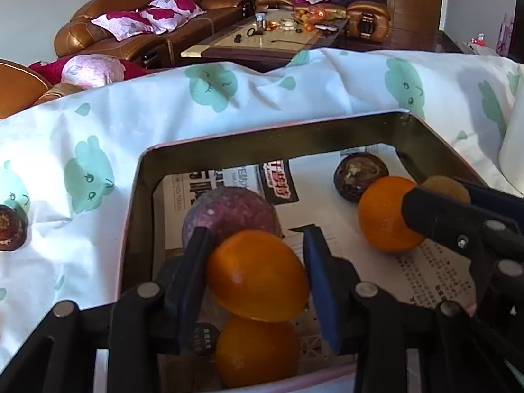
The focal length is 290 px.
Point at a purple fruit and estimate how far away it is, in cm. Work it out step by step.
Location: (228, 211)
Endpoints: (184, 220), (274, 209)
Span in pixels = √((274 − 184)² + (220 − 209)²) = 91 px
Real span ≈ 4.5 cm
Distance from the camera = focal length × real span / span in pixels = 290 × 4.5 / 91 = 14.3 cm
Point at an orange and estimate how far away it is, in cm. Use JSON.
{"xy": [254, 275], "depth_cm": 9.2}
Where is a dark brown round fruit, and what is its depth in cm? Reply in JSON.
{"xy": [357, 170], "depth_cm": 18.1}
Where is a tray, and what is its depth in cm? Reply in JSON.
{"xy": [425, 155], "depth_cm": 18.9}
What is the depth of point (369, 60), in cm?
23.9
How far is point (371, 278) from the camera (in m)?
0.145
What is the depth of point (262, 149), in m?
0.201
